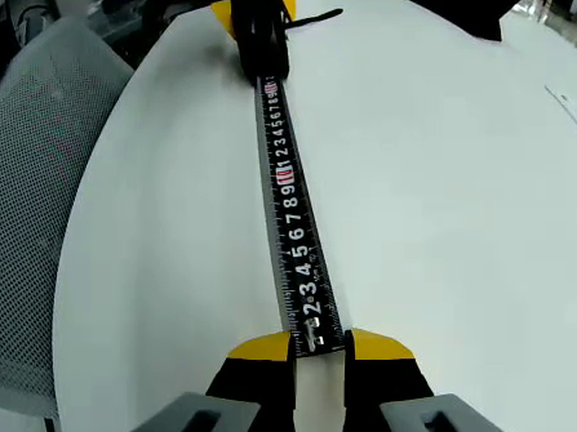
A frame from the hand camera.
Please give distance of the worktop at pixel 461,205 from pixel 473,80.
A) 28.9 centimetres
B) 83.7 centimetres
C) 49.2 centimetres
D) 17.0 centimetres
D) 17.0 centimetres

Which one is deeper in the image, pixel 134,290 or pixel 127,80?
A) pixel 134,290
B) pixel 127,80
B) pixel 127,80

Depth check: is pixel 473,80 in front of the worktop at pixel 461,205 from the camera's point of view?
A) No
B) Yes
A) No

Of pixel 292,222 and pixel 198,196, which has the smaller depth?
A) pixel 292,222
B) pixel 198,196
A) pixel 292,222

